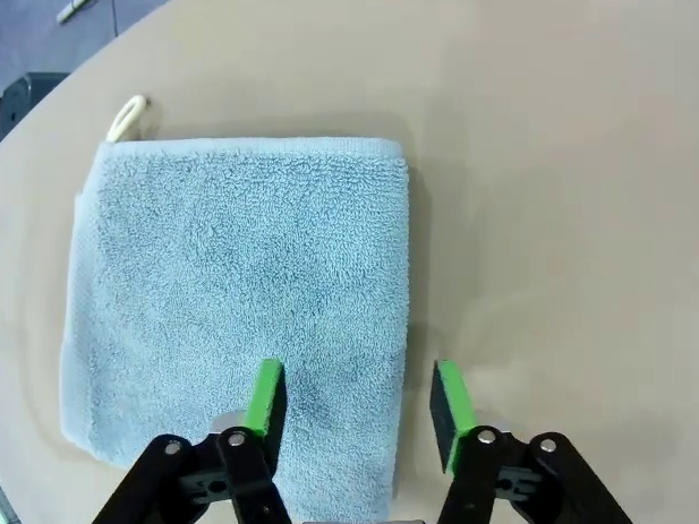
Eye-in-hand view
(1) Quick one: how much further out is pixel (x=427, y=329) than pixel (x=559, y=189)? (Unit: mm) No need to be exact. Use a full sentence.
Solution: Relative to pixel (x=559, y=189), pixel (x=427, y=329) is further back by 24 mm.
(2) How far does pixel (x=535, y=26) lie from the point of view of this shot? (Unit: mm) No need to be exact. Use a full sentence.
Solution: Looking through the camera, pixel (x=535, y=26) is about 130 mm away.
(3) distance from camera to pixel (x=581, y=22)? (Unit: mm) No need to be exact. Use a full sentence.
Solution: The distance from the camera to pixel (x=581, y=22) is 123 mm.
